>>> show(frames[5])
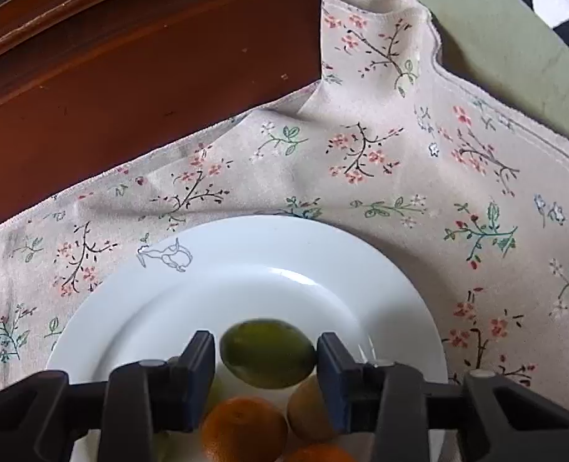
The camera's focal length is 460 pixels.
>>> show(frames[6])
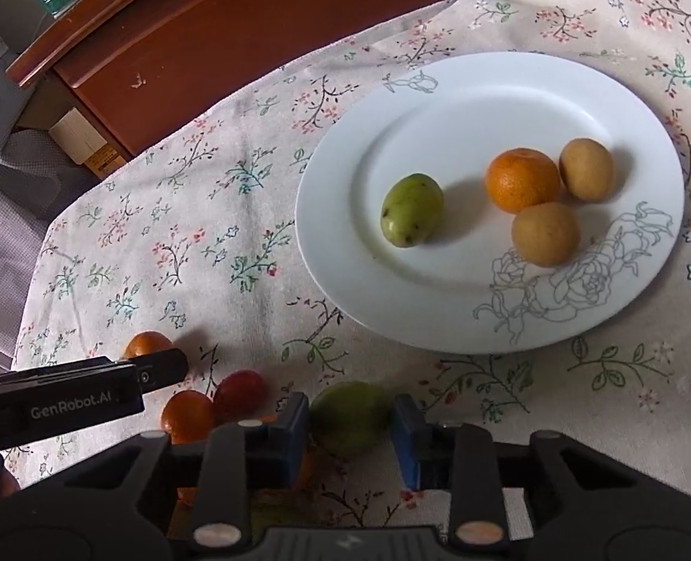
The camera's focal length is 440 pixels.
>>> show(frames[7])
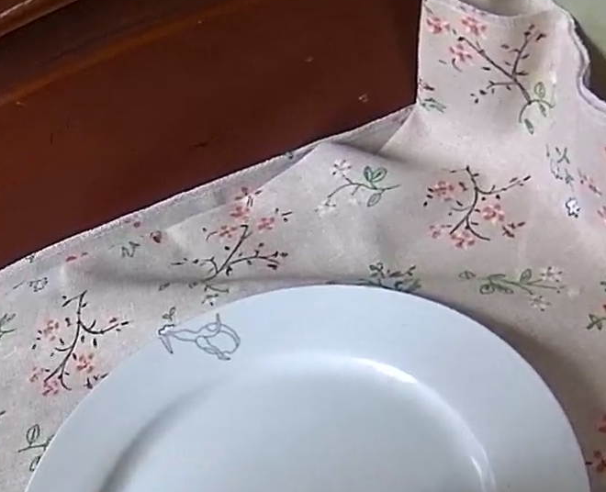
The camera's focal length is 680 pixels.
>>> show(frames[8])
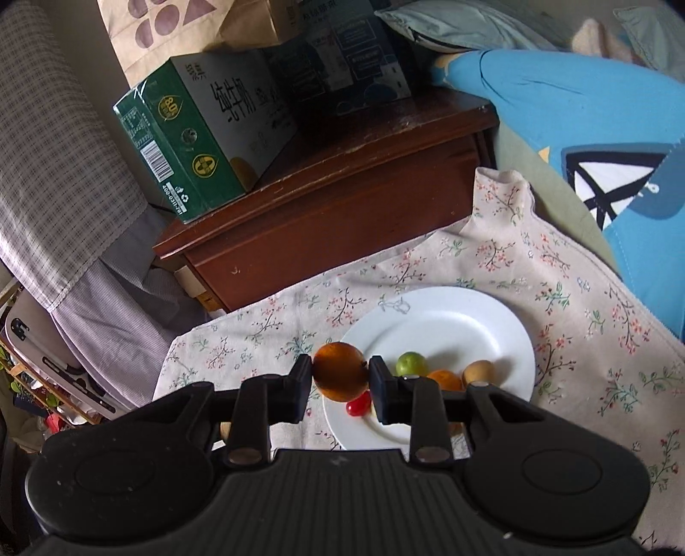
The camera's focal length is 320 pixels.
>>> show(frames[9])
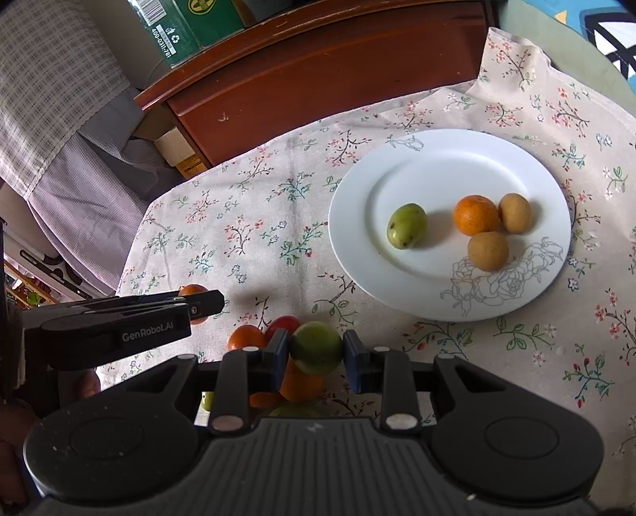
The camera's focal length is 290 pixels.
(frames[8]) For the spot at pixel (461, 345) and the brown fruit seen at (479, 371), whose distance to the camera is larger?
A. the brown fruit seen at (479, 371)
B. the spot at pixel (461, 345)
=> B
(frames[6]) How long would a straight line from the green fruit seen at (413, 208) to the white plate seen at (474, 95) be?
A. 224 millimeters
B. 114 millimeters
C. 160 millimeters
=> B
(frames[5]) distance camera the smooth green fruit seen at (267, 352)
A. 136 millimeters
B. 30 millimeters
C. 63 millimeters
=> A
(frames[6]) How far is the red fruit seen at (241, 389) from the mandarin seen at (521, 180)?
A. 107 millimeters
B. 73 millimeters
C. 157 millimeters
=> C
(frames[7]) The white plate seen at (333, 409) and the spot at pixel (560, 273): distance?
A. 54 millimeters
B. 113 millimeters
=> B
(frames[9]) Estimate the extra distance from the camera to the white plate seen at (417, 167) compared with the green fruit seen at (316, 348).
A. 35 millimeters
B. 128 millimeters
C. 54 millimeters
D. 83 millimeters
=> B
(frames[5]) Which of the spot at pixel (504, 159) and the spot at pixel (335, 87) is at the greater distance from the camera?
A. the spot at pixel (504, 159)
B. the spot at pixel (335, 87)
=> B
